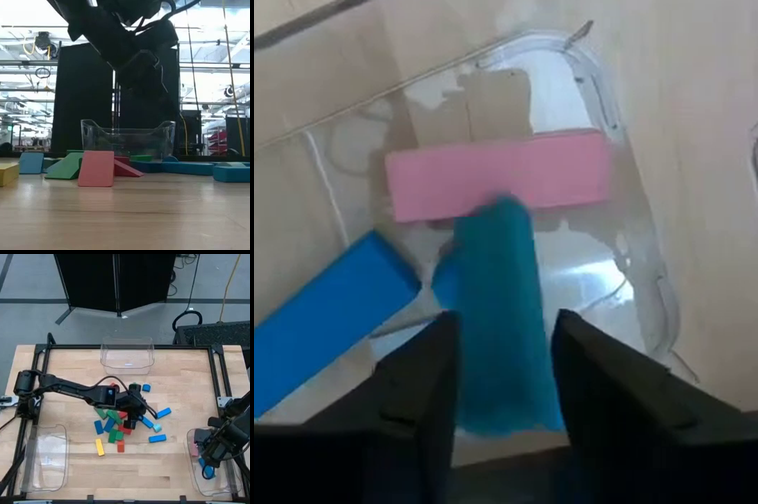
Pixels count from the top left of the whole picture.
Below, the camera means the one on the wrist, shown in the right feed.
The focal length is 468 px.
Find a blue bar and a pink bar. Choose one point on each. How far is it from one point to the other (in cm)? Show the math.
Blue bar: pixel (312, 328), depth ≈ 18.2 cm
Pink bar: pixel (494, 177), depth ≈ 16.2 cm
Difference across the image ≈ 8.9 cm
Depth difference = 18.2 - 16.2 = 2.0 cm
Total distance = sqrt(difference across the image^2 + depth difference^2) = sqrt(8.9^2 + 2.0^2) = 9.1 cm
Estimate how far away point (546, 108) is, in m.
0.17
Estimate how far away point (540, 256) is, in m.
0.19
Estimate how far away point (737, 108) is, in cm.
16.8
